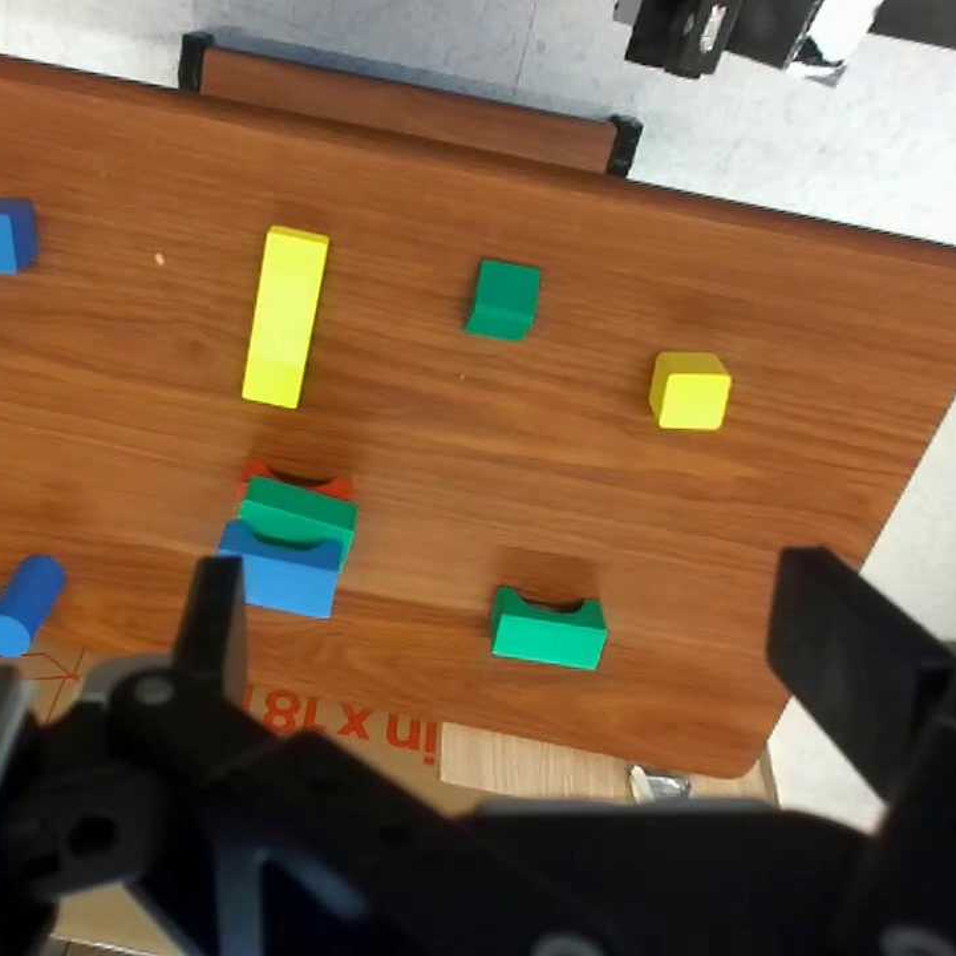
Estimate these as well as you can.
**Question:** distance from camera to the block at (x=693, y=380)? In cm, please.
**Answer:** 46.8 cm

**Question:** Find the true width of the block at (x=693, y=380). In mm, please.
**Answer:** 35 mm

